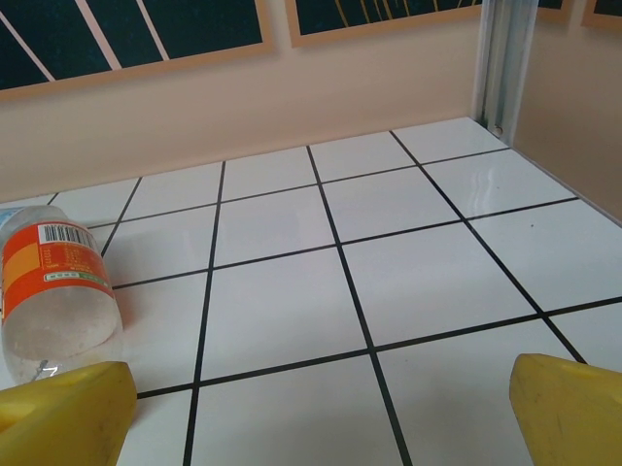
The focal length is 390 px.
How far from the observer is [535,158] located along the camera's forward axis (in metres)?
0.439

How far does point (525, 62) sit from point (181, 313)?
1.454ft

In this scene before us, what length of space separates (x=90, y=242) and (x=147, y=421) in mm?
134

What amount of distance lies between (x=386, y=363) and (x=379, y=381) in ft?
0.036

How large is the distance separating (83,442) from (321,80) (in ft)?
1.454

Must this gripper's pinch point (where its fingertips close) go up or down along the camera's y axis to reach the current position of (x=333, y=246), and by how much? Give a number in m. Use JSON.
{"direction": "up", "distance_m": 0.028}

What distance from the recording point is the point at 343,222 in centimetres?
31.7

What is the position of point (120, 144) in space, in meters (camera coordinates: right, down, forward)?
(-0.230, -0.113, 0.462)

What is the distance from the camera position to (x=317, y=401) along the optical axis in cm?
19.4

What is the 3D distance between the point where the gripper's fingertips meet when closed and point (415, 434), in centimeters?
10.9

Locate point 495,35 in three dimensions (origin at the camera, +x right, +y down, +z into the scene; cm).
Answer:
(21.0, -23.0, 43.4)

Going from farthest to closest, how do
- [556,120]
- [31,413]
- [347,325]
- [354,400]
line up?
[556,120] > [347,325] > [354,400] > [31,413]

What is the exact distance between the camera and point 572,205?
293 mm

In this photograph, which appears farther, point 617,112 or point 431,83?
point 431,83

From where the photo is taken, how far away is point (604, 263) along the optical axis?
0.792ft

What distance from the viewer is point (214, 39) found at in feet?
1.362

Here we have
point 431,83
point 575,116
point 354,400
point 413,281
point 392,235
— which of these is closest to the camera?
point 354,400

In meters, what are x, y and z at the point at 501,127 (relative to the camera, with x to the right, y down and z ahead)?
(0.237, -0.137, 0.475)

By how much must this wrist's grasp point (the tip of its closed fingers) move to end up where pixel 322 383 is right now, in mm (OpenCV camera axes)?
(4, 43, 109)

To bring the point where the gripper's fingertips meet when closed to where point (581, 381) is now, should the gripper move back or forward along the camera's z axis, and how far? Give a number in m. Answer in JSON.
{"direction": "back", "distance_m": 0.020}

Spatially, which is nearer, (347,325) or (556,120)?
(347,325)

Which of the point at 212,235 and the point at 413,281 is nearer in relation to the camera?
the point at 413,281

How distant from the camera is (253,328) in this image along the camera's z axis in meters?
0.240

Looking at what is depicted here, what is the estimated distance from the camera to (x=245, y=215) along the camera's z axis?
0.349 m

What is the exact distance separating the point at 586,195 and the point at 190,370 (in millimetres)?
388

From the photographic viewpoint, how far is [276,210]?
34.8 centimetres

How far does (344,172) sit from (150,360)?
248 mm
